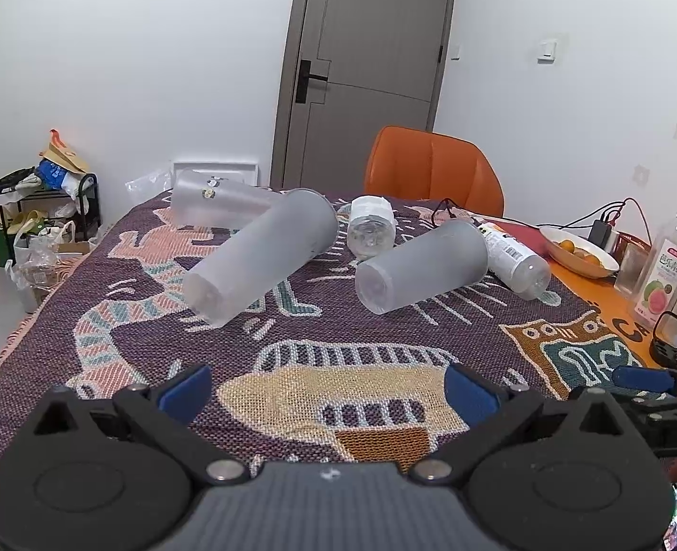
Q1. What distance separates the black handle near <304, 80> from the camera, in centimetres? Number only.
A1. 163.1

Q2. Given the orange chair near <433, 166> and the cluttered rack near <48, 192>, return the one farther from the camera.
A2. cluttered rack

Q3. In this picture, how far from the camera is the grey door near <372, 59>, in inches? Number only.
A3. 64.7

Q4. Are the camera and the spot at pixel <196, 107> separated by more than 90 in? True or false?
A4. False

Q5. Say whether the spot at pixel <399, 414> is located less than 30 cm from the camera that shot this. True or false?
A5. True

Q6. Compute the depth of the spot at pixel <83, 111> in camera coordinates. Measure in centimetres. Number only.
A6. 138.1

